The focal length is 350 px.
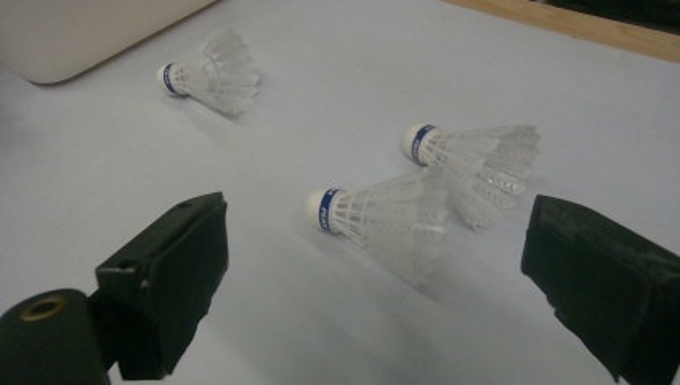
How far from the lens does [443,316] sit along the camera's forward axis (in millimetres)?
185

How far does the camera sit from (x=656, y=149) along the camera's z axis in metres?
0.25

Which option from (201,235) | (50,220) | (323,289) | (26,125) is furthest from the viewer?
(26,125)

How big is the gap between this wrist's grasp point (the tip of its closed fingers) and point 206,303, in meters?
0.05

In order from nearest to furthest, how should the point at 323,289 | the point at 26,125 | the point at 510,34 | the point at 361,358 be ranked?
the point at 361,358, the point at 323,289, the point at 26,125, the point at 510,34

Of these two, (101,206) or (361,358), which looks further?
(101,206)

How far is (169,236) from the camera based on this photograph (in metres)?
0.07

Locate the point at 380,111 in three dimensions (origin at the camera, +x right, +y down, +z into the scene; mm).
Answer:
(34, -65, 281)

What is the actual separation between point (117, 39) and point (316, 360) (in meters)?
0.34

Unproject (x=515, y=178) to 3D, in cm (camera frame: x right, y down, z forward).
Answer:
(11.0, -0.8, 21.6)

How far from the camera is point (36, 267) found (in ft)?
0.69

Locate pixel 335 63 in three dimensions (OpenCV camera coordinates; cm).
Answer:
(-0.3, -11.9, 32.4)

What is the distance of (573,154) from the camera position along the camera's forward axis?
0.810 ft

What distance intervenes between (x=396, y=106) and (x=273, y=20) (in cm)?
19.0

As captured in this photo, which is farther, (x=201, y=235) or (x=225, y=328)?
(x=225, y=328)

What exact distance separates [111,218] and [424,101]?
24.5 cm

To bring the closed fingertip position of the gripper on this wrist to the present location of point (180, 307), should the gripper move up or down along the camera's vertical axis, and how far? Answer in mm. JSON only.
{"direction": "down", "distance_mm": 17}

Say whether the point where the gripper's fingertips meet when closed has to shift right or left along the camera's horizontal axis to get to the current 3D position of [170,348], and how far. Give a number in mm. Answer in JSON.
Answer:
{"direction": "left", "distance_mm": 41}

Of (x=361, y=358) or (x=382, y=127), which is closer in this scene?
(x=361, y=358)

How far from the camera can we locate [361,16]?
0.37m

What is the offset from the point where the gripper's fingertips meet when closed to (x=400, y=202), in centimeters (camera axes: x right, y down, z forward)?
(1.9, -0.1, 4.8)

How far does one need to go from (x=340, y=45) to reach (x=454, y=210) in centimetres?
20.8

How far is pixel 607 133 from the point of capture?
10.13 inches

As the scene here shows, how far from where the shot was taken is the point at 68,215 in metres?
0.23

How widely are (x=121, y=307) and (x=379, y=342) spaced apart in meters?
0.14

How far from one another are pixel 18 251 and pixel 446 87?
0.33 metres

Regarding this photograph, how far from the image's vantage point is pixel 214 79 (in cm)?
30.1
